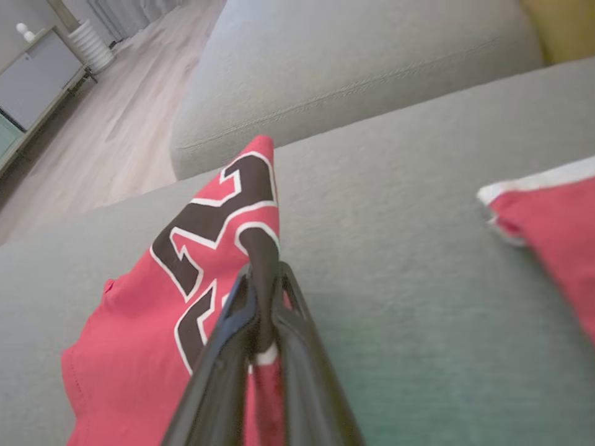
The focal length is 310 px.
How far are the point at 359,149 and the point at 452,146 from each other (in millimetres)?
70

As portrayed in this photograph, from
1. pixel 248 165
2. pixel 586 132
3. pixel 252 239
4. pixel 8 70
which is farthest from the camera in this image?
pixel 8 70

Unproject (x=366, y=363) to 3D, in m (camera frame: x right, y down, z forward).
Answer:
(0.036, 0.073, 0.158)

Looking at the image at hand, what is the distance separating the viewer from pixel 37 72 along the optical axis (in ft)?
6.577

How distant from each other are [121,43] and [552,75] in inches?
156.65

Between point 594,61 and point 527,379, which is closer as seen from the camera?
point 527,379

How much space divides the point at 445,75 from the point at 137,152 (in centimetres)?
133.3

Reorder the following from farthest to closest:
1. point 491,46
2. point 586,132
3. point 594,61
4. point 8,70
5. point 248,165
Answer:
point 8,70, point 491,46, point 594,61, point 586,132, point 248,165

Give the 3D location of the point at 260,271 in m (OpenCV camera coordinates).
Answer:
(-0.012, 0.015, 0.092)

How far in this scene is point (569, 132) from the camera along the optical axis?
0.215m

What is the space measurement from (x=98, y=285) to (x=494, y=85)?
0.405 meters

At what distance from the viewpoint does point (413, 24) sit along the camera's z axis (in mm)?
412

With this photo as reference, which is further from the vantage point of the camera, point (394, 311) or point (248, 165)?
point (394, 311)

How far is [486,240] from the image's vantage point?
0.181 m

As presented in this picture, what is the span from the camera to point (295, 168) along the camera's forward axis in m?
0.289

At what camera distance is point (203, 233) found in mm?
121

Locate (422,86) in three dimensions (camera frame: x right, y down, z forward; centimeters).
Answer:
(14.9, -16.4, 39.7)

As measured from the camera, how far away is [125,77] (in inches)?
87.71

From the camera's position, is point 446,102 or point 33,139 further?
point 33,139

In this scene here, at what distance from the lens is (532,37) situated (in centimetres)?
38.6

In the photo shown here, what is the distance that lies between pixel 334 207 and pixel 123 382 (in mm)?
179

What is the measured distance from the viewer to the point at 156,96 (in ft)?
5.527

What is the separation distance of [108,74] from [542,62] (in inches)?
121.66
